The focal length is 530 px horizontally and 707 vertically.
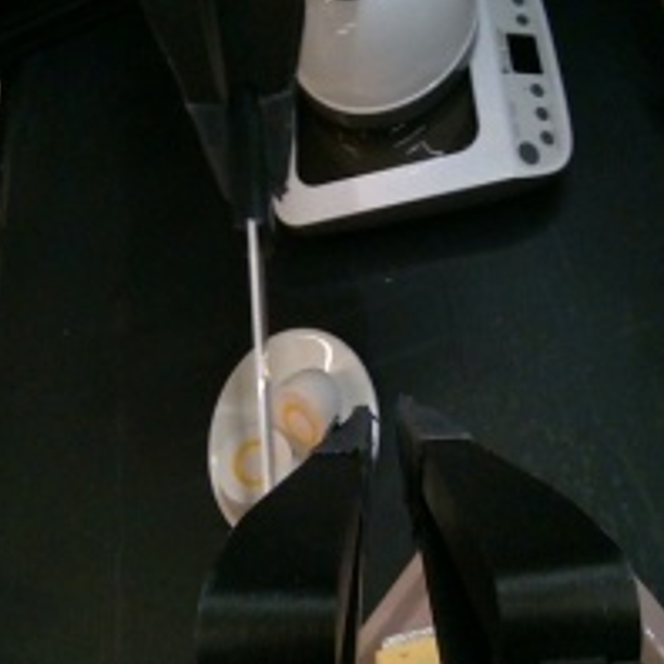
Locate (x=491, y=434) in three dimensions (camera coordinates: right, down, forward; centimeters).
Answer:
(9.2, 4.4, 29.7)

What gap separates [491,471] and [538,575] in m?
0.027

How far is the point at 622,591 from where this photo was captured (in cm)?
6.9

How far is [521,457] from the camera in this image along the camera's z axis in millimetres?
288

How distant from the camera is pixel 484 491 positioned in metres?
0.091

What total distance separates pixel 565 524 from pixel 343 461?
43mm

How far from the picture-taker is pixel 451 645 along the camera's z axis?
10.4 cm

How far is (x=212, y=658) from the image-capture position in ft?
0.231

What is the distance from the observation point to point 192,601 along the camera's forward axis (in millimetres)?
303

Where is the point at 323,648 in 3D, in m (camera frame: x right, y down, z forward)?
(-0.001, 0.032, 0.070)

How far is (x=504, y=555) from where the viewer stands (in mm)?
75

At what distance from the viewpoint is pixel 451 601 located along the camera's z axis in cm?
10.9

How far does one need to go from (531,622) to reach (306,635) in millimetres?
31

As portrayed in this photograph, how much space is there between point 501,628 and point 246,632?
1.36 inches
